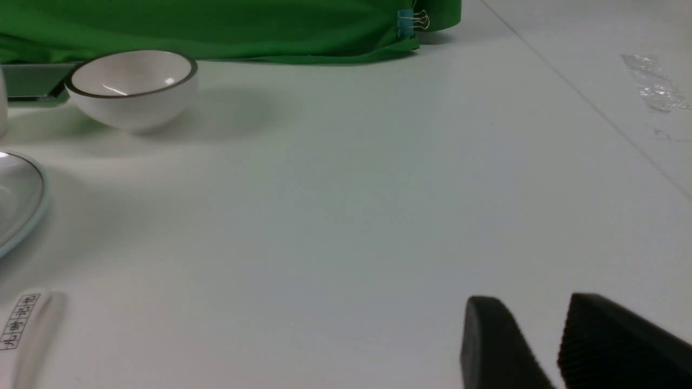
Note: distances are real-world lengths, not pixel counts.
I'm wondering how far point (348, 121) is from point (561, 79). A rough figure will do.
28 centimetres

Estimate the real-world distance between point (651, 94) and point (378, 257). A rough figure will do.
43 centimetres

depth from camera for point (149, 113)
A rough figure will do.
41 centimetres

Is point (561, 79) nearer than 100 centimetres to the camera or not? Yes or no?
Yes

